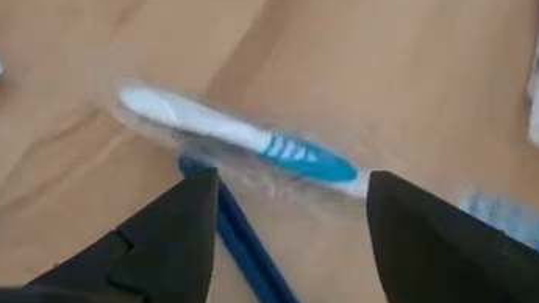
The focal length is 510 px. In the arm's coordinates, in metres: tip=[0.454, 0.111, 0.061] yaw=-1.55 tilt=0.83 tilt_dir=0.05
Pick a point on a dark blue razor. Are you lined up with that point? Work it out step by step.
Dark blue razor: at (267, 275)
Where the gripper would land if lowered straight down: (291, 250)
Offset right in the image ≈ -0.007 m
Offset up in the image ≈ -0.009 m
Image right, in the arm's axes = (cos(yaw), sin(yaw)) = (cos(-1.55), sin(-1.55)) = (0.021, -1.000)
Image up, in the arm's axes = (-sin(yaw), cos(yaw)) = (1.000, 0.021)
Move = offset right · image right + offset up · image up = -0.007 · (0.021, -1.000) + (-0.009) · (1.000, 0.021) = (-0.009, 0.007) m
Target = tip + move = (0.454, 0.111) + (-0.009, 0.007) = (0.445, 0.118) m
Distance to move = √((-0.009)² + 0.007²) = 0.011 m
Lined up (within 0.02 m)? 0.011 < 0.02, so yes
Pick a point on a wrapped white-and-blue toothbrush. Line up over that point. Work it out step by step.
Wrapped white-and-blue toothbrush: at (246, 142)
Where the gripper would land if lowered straight down: (291, 250)
Offset right in the image ≈ -0.015 m
Offset up in the image ≈ 0.035 m
Image right, in the arm's axes = (cos(yaw), sin(yaw)) = (cos(-1.55), sin(-1.55)) = (0.021, -1.000)
Image up, in the arm's axes = (-sin(yaw), cos(yaw)) = (1.000, 0.021)
Move = offset right · image right + offset up · image up = -0.015 · (0.021, -1.000) + 0.035 · (1.000, 0.021) = (0.035, 0.016) m
Target = tip + move = (0.454, 0.111) + (0.035, 0.016) = (0.489, 0.127) m
Distance to move = √(0.035² + 0.016²) = 0.038 m
Lined up before moving (within 0.02 m)? 0.038 ≥ 0.02, so no
